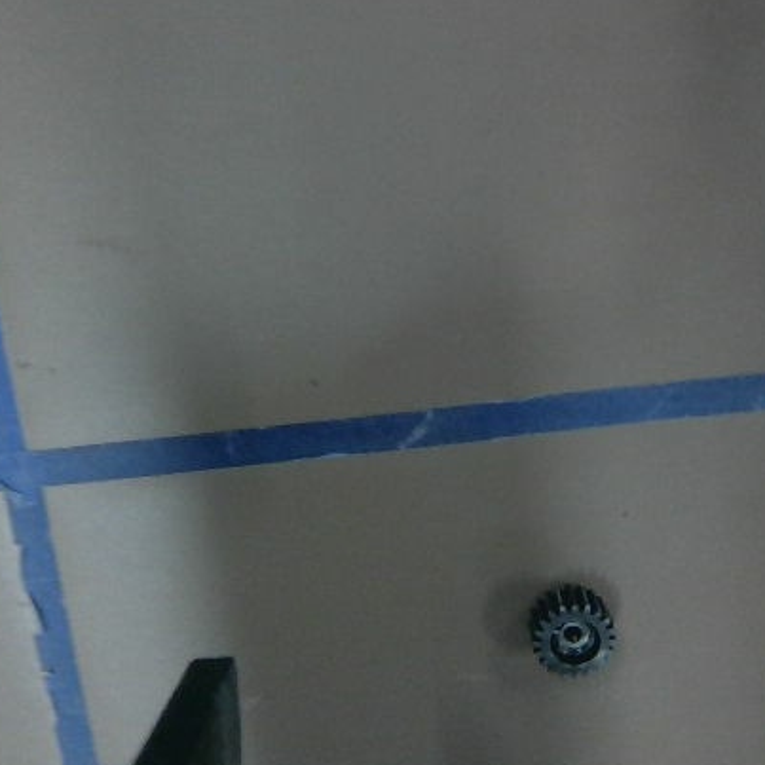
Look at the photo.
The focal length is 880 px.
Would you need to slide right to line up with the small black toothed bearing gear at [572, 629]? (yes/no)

Yes

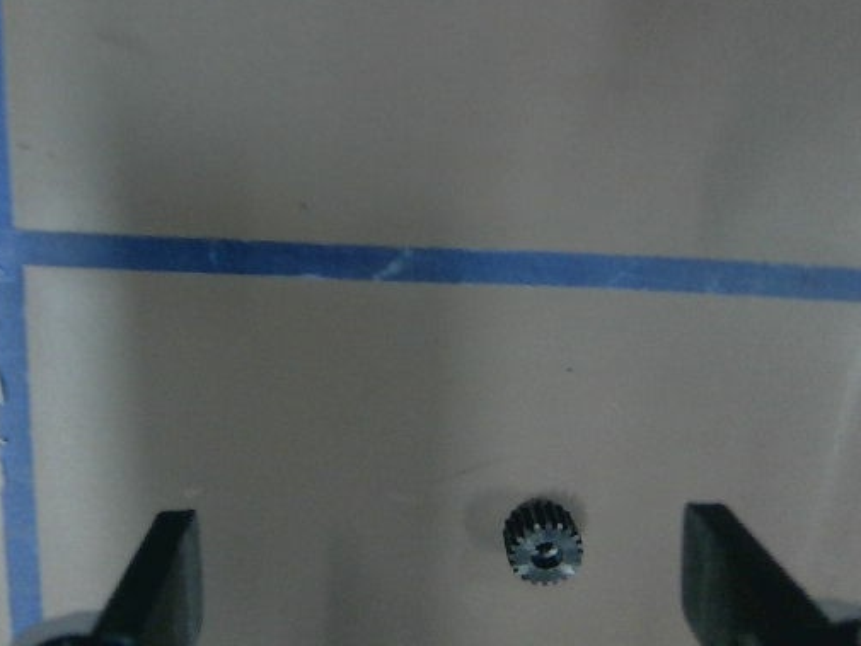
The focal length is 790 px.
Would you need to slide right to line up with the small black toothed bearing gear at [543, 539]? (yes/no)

Yes

